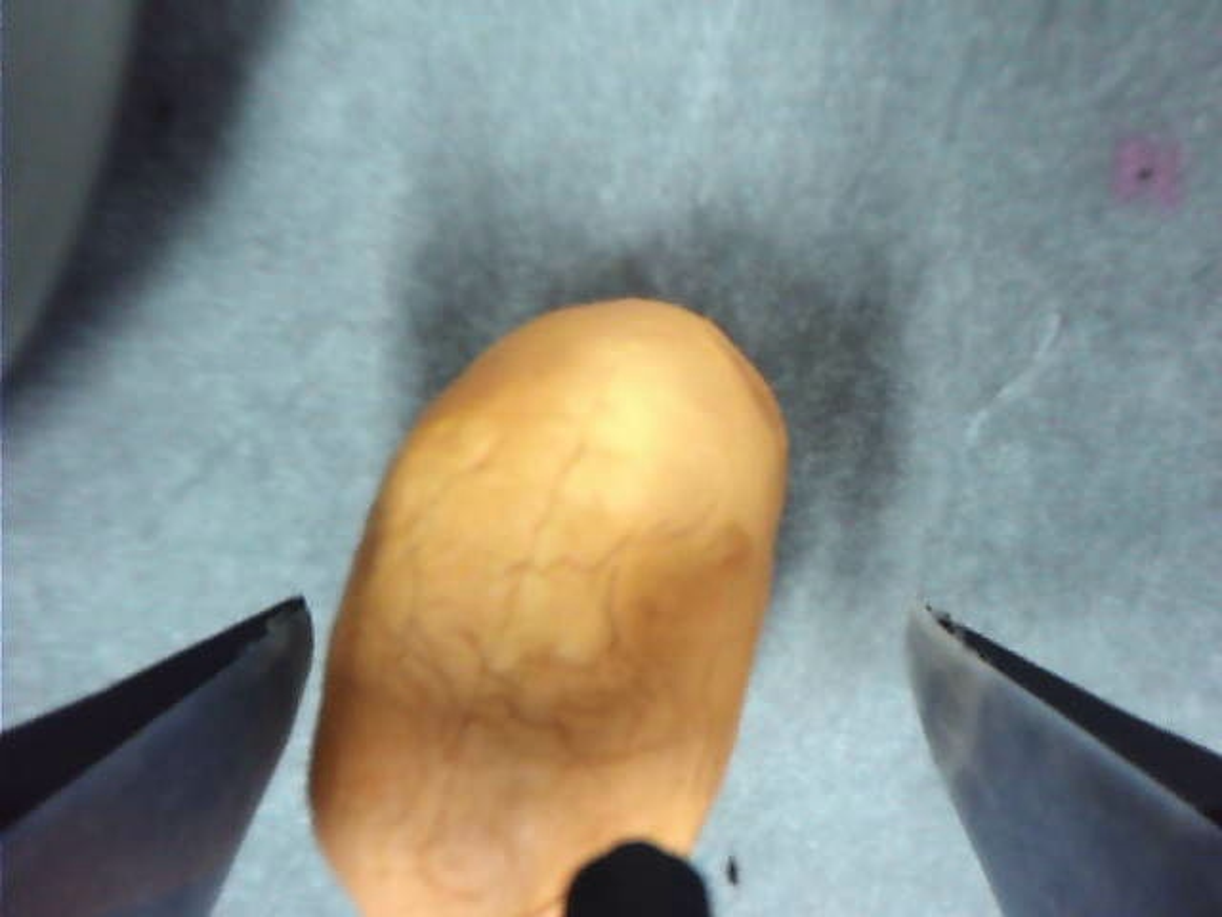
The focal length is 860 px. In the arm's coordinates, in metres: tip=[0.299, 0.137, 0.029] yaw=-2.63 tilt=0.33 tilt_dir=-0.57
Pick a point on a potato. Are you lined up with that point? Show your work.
Potato: pixel (548, 619)
Going straight down, the gripper lands at: (625, 622)
Error right in the picture ≈ -0.001 m
Error up in the picture ≈ 0.012 m
Picture right, in the arm's axes = (cos(yaw), sin(yaw)) = (cos(-2.63), sin(-2.63)) = (-0.872, -0.490)
Picture up, in the arm's axes = (-sin(yaw), cos(yaw)) = (0.490, -0.872)
Move = error right * picture right + error up * picture up = -0.001 * (-0.872, -0.490) + 0.012 * (0.490, -0.872) = (0.007, -0.010) m
Target = tip + move = (0.299, 0.137) + (0.007, -0.010) = (0.306, 0.127) m
Length of the move = sqrt(0.007^2 + (-0.010)^2) = 0.012 m
Lined up (within 0.02 m)? 0.012 < 0.02, so yes
